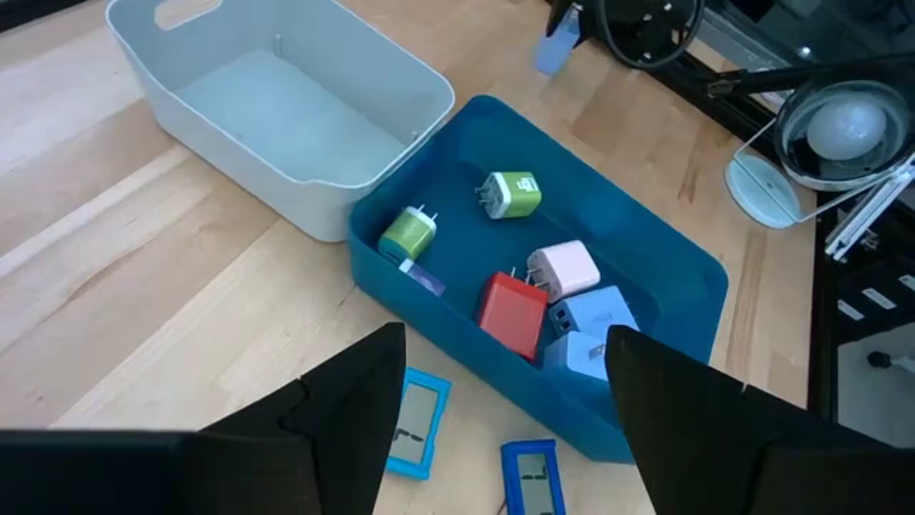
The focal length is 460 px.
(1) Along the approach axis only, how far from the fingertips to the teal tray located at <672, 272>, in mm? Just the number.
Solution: 279
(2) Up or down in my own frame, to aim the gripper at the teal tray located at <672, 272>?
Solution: down
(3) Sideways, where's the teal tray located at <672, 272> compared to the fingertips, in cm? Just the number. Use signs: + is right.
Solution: +17.3
